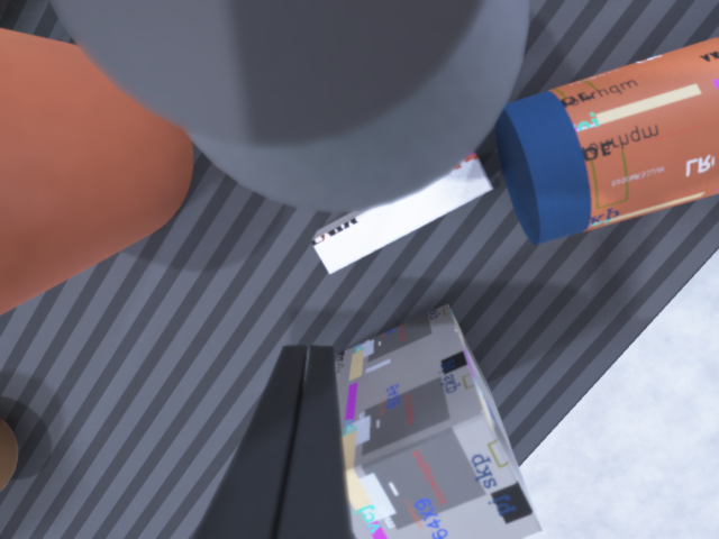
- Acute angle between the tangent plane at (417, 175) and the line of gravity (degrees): 24
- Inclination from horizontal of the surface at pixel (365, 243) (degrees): 0
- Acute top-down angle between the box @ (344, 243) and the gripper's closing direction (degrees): 30
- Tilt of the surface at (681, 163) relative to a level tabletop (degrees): 16
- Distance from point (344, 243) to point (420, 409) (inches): 2.6
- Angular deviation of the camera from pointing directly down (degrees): 16
